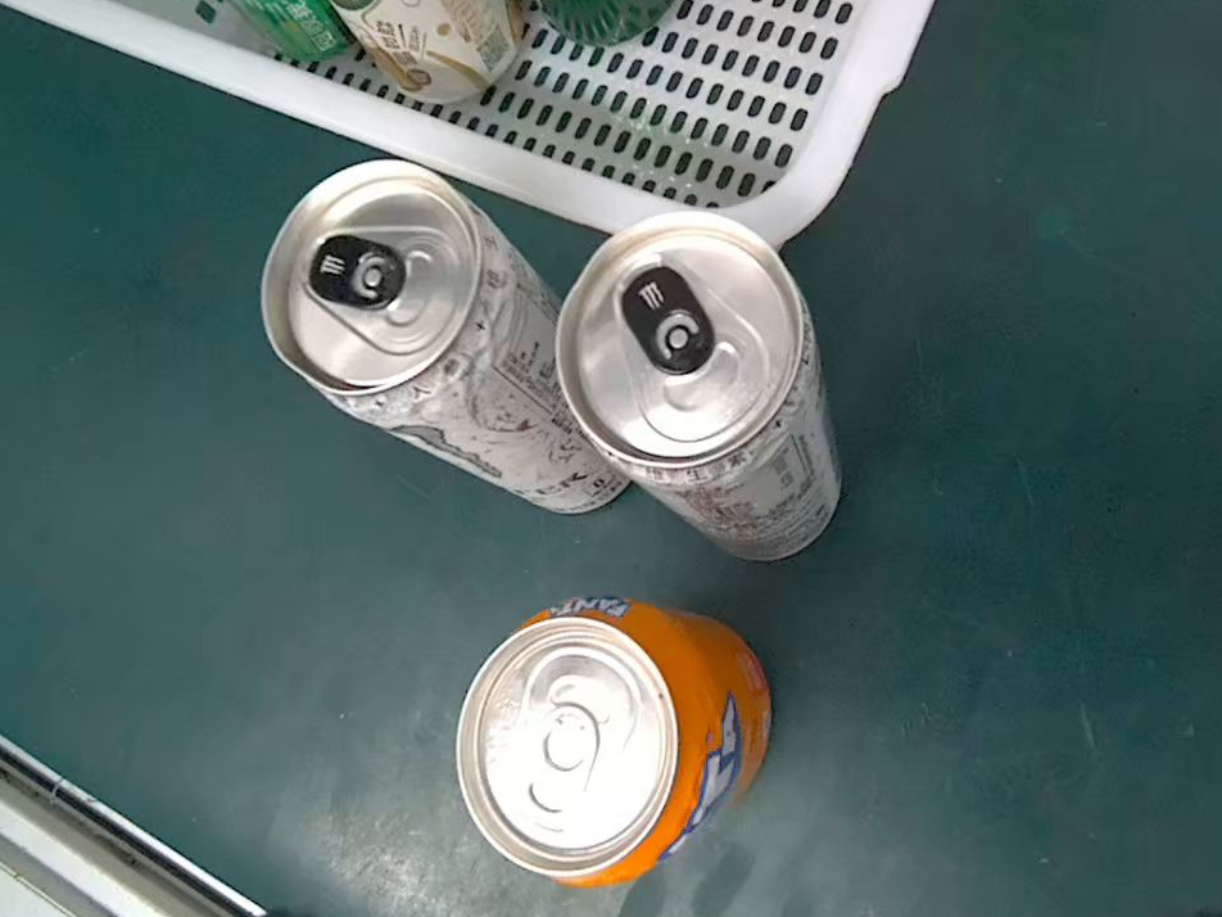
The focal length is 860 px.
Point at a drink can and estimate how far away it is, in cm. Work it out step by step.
Position in the image: (614, 727)
Endpoints: (518, 630), (695, 830)
Size in pixels = √((695 - 518)² + (830 - 630)²) = 267 px
Real size ≈ 6.2 cm
Distance from the camera = focal length × real size / size in pixels = 860 × 6.2 / 267 = 20.0 cm
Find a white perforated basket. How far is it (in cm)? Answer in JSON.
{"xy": [725, 112], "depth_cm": 36.1}
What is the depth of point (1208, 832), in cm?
28.3
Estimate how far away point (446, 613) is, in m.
0.338
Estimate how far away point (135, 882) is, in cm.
33.2
